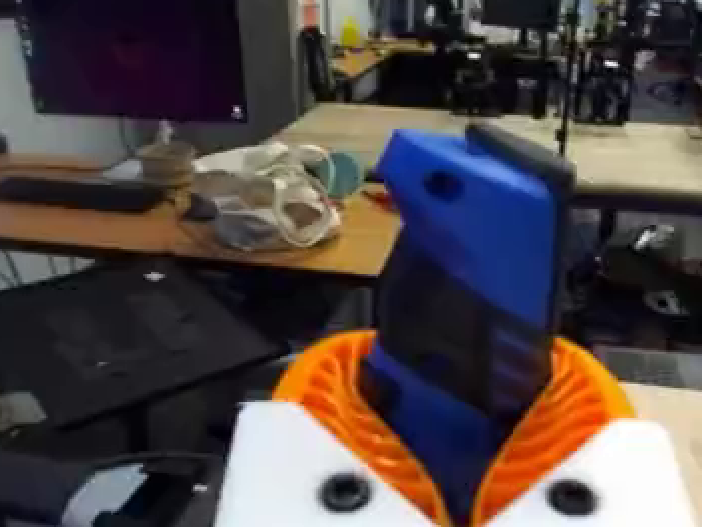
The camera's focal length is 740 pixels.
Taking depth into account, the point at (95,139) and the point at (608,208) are one hundred eighty-seven centimetres apart.
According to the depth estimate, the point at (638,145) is two hundred twenty-eight centimetres from the camera.
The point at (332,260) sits one hundred forty-six centimetres from the camera.
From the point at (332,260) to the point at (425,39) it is two hundred seventeen centimetres.
